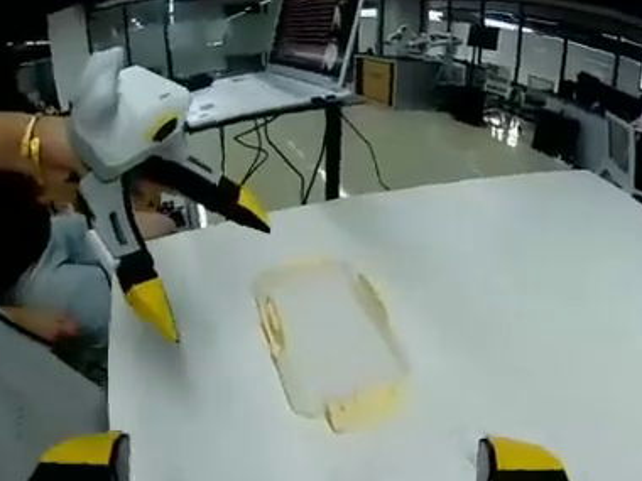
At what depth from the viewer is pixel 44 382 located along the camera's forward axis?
0.198m

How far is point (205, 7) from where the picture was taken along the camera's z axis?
4365mm

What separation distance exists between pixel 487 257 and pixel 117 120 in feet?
1.422

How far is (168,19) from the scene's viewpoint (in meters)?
4.238

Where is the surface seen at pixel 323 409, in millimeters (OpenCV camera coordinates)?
(3, 129, 250)

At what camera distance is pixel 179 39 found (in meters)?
4.501

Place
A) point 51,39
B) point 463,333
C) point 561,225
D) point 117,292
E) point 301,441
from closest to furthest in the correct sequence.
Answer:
point 301,441 < point 463,333 < point 117,292 < point 561,225 < point 51,39

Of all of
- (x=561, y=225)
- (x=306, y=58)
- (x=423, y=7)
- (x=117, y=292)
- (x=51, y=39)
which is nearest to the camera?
(x=117, y=292)

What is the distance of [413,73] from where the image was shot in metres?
4.230

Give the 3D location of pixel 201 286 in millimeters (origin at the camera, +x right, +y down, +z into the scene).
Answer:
(-129, 49, 370)

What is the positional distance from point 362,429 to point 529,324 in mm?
220

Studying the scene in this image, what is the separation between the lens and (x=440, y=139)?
348.5cm

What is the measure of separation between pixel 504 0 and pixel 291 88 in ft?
17.798

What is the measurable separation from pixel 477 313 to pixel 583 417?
16.1 centimetres

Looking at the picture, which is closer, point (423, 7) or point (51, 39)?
point (51, 39)

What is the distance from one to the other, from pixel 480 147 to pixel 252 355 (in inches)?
146.50

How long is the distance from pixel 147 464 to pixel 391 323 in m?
0.248

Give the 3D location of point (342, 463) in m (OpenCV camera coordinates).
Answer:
(0.017, 0.154, 0.213)

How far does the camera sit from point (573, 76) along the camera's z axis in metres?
3.647

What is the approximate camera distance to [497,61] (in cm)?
427.7

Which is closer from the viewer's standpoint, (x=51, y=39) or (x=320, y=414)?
(x=320, y=414)

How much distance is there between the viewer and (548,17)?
353.0 centimetres

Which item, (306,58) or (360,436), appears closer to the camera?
(360,436)
